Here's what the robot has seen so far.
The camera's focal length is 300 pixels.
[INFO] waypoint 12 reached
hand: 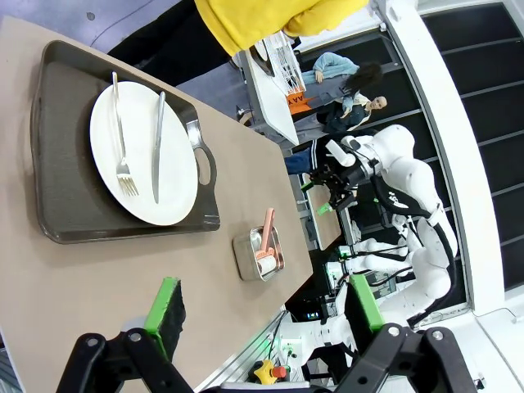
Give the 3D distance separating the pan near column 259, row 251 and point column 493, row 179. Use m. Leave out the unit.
4.21
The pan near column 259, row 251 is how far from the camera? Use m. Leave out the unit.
0.71
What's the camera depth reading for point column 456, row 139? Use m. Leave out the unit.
3.46
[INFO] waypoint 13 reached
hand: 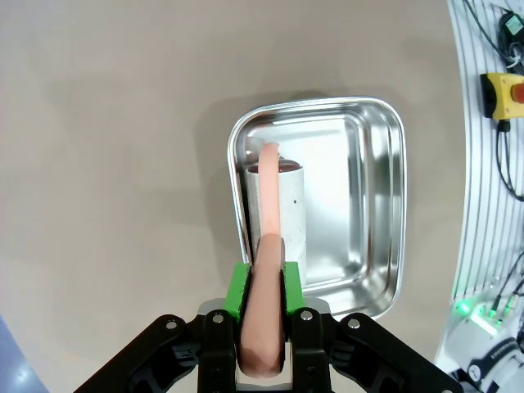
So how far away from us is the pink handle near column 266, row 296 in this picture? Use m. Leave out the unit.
0.12
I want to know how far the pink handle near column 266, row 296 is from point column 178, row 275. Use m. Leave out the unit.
0.17
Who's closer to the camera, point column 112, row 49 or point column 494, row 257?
point column 112, row 49
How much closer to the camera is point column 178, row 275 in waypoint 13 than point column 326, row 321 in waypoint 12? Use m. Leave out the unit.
0.80
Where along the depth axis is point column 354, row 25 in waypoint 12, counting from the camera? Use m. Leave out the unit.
3.81
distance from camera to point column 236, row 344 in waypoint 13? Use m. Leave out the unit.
0.10
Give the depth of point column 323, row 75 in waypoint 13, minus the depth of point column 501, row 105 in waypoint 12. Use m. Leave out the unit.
-2.89
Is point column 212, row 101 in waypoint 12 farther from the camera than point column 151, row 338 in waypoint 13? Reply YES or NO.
YES.
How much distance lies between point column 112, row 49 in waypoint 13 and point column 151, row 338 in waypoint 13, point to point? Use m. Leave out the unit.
0.23
